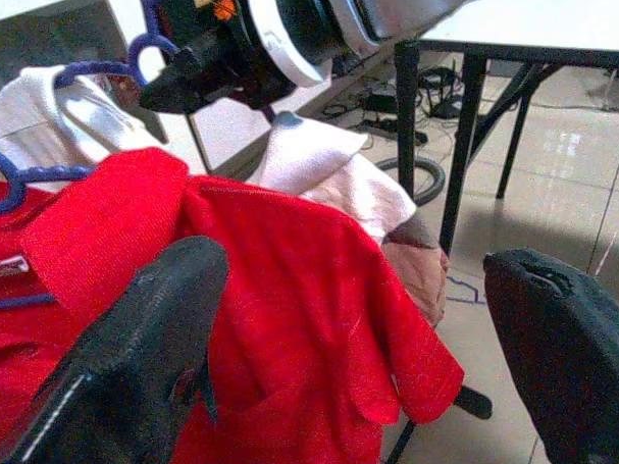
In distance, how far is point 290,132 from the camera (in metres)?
0.246

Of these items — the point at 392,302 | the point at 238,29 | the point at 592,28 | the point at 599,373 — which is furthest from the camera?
the point at 592,28

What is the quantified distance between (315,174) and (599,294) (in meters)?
0.199

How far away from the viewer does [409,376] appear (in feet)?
0.912

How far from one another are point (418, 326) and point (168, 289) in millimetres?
218

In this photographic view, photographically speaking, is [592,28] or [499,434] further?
[499,434]

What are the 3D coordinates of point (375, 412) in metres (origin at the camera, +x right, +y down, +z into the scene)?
(0.044, 0.118, 0.271)

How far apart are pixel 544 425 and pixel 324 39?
166mm

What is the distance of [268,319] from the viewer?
0.786 ft

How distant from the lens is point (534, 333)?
0.077 metres

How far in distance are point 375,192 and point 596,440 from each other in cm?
21.8

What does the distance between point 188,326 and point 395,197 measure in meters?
0.219

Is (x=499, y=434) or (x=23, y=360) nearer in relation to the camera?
(x=23, y=360)

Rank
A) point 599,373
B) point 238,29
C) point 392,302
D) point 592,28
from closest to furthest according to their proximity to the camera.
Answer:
point 599,373
point 238,29
point 392,302
point 592,28

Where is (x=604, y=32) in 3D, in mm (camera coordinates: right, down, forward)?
(333, -226, 454)

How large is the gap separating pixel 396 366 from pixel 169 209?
0.180m

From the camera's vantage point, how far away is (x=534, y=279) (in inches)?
3.10

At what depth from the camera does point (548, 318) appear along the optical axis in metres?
0.073

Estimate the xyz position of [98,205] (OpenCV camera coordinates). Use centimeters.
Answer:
(-7.8, -1.0, 15.5)

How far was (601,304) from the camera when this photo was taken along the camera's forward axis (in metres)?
0.068

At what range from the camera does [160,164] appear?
6.96 inches

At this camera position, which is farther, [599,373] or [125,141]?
[125,141]

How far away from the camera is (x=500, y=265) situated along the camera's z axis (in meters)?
0.091
